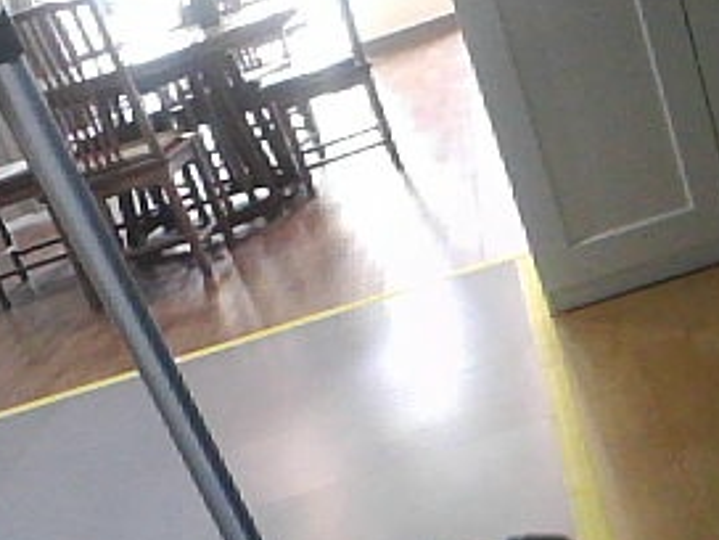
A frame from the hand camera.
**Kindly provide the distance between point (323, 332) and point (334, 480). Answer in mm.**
Looks like 904 millimeters.

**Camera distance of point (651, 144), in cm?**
The camera is 279 centimeters from point (651, 144).

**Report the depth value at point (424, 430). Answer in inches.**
Maybe 101 inches.

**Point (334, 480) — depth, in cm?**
250 centimeters.

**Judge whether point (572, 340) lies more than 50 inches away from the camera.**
Yes.

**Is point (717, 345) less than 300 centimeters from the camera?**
Yes.

